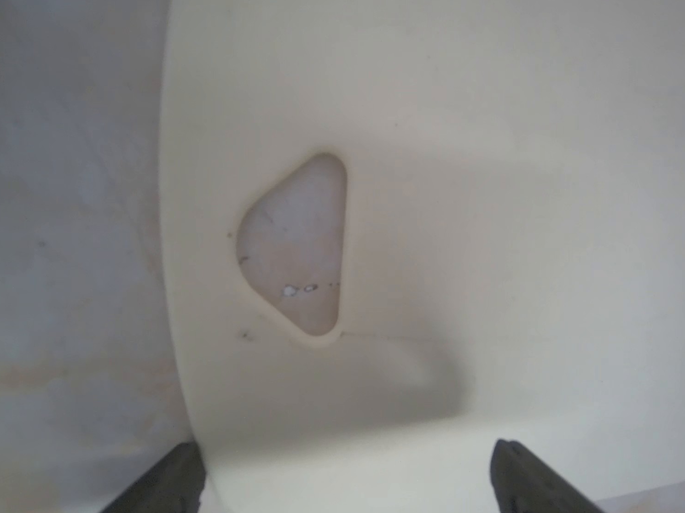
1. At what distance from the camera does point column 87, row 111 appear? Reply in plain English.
That's 0.06 m.
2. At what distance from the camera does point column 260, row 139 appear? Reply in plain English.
That's 0.07 m.
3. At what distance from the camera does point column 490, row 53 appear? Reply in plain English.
That's 0.08 m.
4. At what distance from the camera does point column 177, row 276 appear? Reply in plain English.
That's 0.07 m.
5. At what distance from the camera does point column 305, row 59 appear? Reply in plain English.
That's 0.07 m.
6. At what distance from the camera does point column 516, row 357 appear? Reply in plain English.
That's 0.10 m.
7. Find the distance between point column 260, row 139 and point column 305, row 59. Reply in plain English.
They're about 0.02 m apart.
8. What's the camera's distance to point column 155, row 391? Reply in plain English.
It's roughly 0.08 m from the lens.
